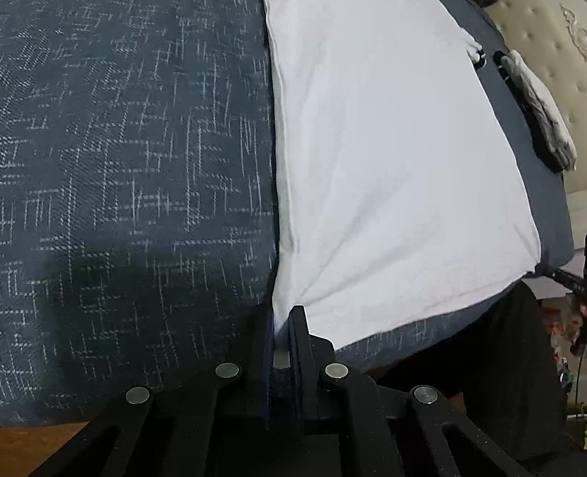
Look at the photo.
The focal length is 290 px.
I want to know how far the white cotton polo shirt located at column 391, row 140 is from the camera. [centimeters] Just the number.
20
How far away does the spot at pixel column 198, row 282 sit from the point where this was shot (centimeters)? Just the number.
10
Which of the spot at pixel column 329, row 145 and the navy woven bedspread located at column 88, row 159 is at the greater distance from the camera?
spot at pixel column 329, row 145
